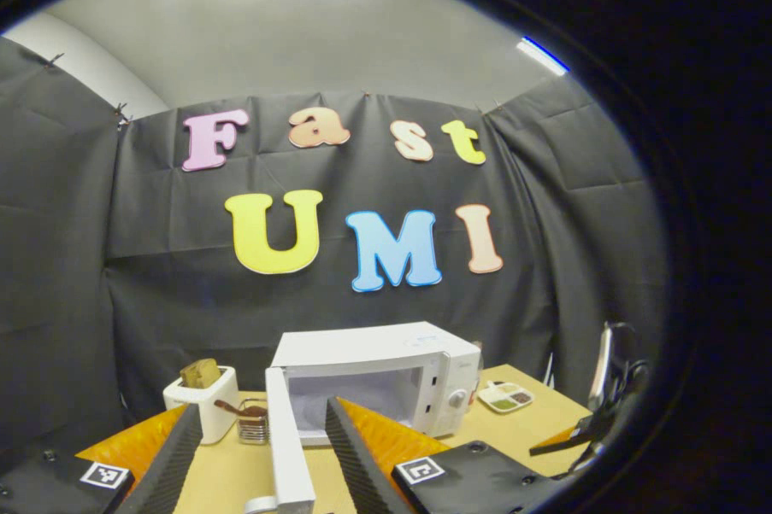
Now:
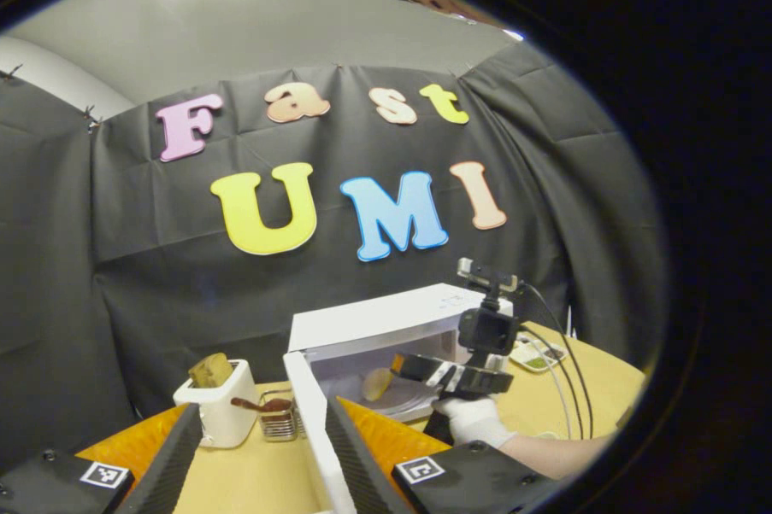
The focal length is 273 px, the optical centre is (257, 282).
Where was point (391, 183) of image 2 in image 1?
[395, 219]
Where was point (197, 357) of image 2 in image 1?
[190, 359]
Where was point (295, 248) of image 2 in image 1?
[294, 272]
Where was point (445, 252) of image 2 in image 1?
[436, 291]
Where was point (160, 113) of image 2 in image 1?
[187, 121]
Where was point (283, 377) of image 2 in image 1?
[262, 388]
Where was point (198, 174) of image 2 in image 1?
[215, 188]
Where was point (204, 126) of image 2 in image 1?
[228, 141]
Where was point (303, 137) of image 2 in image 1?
[319, 165]
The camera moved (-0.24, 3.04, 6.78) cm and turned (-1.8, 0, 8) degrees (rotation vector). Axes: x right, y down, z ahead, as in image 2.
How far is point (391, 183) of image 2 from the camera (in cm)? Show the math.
In image 1: (395, 219)
Lens distortion: too large to triangulate
Depth ≈ 82.6 cm
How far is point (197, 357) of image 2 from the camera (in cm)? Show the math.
In image 1: (190, 359)
Lens distortion: too large to triangulate
Depth ≈ 85.2 cm
